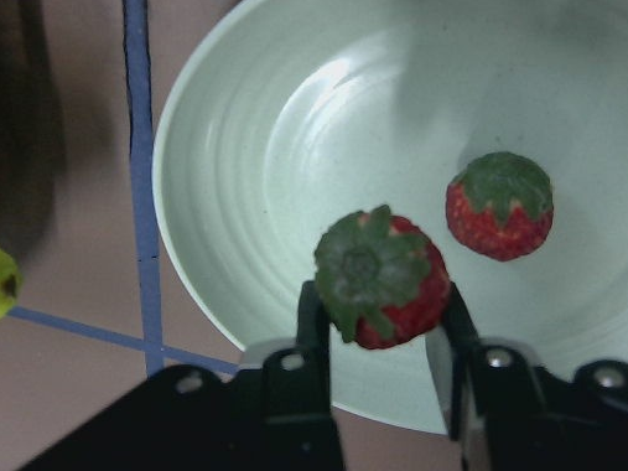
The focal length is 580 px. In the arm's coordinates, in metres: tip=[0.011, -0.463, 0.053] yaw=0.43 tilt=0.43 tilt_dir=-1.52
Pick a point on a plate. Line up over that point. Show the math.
Plate: at (416, 50)
Where the gripper would land: (399, 202)
Offset right in the image ≈ 0.003 m
Offset up in the image ≈ 0.057 m
Image right, in the arm's axes = (cos(yaw), sin(yaw)) = (cos(0.43), sin(0.43)) = (0.909, 0.417)
Image up, in the arm's axes = (-sin(yaw), cos(yaw)) = (-0.417, 0.909)
Move = offset right × image right + offset up × image up = 0.003 × (0.909, 0.417) + 0.057 × (-0.417, 0.909) = (-0.021, 0.053) m
New position = tip + move = (0.011, -0.463) + (-0.021, 0.053) = (-0.010, -0.410) m
Distance to move = √((-0.021)² + 0.053²) = 0.057 m
Lined up before the move (within 0.02 m)? 0.057 ≥ 0.02, so no
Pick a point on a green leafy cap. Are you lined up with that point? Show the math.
Green leafy cap: at (374, 267)
Where the gripper would land: (399, 202)
Offset right in the image ≈ 0.001 m
Offset up in the image ≈ 0.035 m (measured in the arm's xy plane; from this camera angle, the point appears below the landing spot)
Image right, in the arm's axes = (cos(yaw), sin(yaw)) = (cos(0.43), sin(0.43)) = (0.909, 0.417)
Image up, in the arm's axes = (-sin(yaw), cos(yaw)) = (-0.417, 0.909)
Move = offset right × image right + offset up × image up = 0.001 × (0.909, 0.417) + 0.035 × (-0.417, 0.909) = (-0.014, 0.032) m
New position = tip + move = (0.011, -0.463) + (-0.014, 0.032) = (-0.003, -0.431) m
Distance to move = √((-0.014)² + 0.032²) = 0.035 m
Lined up (within 0.02 m)? 0.035 ≥ 0.02, so no
